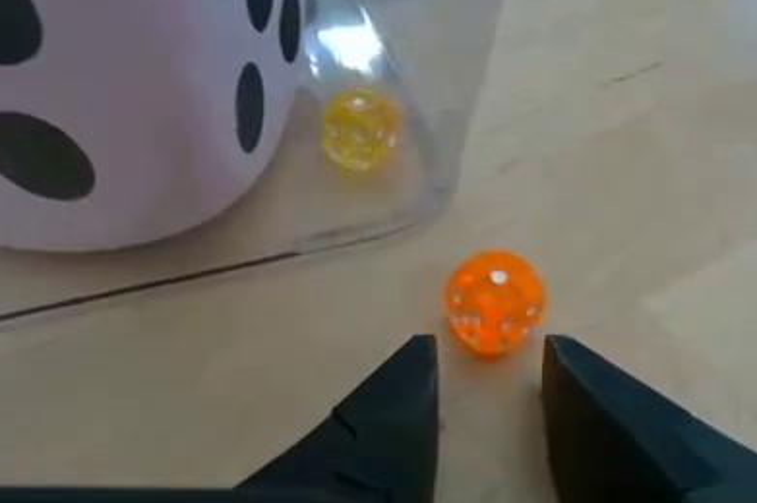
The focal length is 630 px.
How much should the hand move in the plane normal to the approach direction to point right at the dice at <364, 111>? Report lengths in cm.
The gripper should go 2.4 centimetres to the left and 3.6 centimetres up.

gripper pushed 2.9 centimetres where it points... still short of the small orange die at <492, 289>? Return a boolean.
False

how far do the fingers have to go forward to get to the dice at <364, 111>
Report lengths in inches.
Still 2.1 inches.

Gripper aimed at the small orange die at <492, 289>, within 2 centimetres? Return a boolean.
True

